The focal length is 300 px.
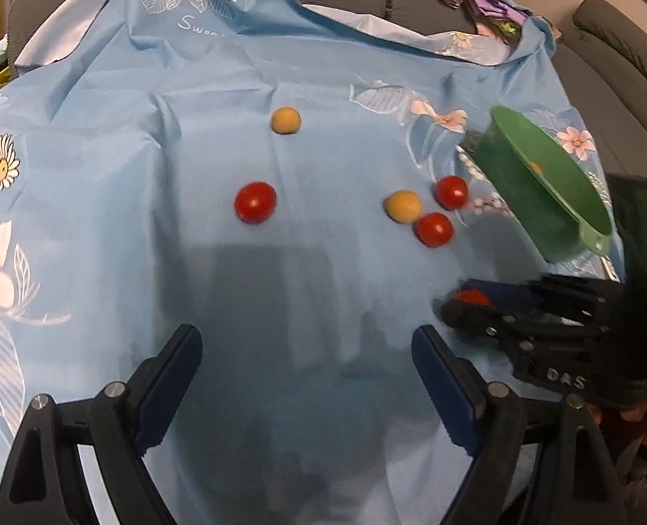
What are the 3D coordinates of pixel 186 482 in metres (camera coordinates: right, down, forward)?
(-0.061, 0.102, 0.099)

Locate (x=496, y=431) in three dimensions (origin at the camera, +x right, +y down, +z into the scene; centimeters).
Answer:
(4.3, 4.2, 5.5)

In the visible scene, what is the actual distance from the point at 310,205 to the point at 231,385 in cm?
13.3

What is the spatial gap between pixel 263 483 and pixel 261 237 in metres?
0.142

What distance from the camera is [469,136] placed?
0.936 ft

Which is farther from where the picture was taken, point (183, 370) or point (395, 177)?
point (395, 177)

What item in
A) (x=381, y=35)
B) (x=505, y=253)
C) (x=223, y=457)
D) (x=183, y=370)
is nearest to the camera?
(x=183, y=370)

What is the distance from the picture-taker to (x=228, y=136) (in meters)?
0.225

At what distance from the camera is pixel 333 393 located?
0.475 feet

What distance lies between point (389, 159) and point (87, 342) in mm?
278

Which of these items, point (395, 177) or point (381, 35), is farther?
point (381, 35)

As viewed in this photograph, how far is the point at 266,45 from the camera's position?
13.83 inches

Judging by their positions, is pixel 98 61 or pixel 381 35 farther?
pixel 381 35

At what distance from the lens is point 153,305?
115mm

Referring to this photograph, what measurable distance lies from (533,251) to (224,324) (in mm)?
244

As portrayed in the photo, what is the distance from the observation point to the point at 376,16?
44.8 centimetres

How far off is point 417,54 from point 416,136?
389mm

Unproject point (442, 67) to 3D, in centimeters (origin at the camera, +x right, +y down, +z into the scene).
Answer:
(25.7, -40.8, 49.5)

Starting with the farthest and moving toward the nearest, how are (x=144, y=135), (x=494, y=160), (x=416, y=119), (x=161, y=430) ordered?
(x=416, y=119) → (x=494, y=160) → (x=144, y=135) → (x=161, y=430)

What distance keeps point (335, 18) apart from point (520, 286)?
52.3cm

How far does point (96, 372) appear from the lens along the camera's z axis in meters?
0.112

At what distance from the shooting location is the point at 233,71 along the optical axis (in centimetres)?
23.8

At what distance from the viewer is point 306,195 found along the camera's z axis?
0.214 meters
